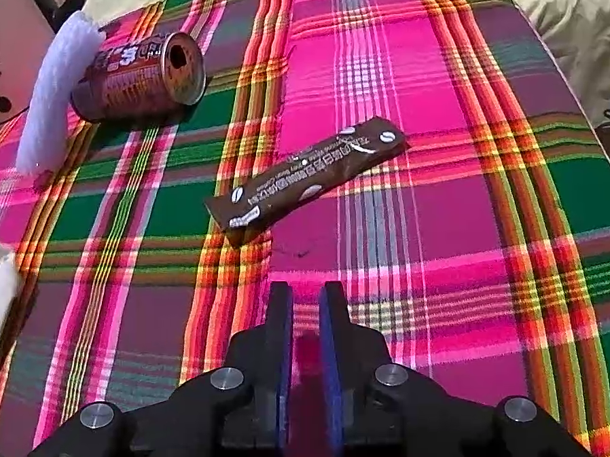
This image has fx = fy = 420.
Q: quick check: the brown snack wrapper located at (x=305, y=173) or the red can located at (x=138, y=76) closer to cam? Format: JSON
A: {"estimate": "brown snack wrapper"}
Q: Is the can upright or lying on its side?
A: Lying on its side
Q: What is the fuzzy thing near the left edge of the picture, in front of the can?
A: It is a pale lavender, fuzzy stick-like object.
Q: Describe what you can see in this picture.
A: Your black gripper is over a bright plaid cloth with a brown stick-shaped packet in the middle, and a dark red can and a fuzzy pale object at the upper left.
Q: What's the physical length of the brown snack wrapper located at (x=305, y=173), in centimeters? Roughly is fine. Format: JSON
A: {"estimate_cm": 9}
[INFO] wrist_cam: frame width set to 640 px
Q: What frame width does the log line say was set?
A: The frame width was set to 640 px.
